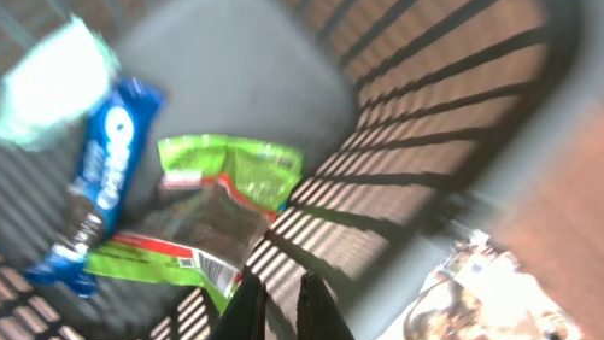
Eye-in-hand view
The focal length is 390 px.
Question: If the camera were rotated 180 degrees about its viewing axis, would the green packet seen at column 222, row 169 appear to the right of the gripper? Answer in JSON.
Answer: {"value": "yes"}

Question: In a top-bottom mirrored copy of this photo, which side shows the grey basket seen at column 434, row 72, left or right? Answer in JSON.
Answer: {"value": "right"}

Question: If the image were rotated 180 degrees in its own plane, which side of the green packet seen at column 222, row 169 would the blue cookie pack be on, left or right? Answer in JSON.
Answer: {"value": "right"}

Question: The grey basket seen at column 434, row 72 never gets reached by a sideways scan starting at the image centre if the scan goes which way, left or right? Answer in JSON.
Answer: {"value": "left"}

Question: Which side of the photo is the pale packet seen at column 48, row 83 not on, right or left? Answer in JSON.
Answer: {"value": "right"}

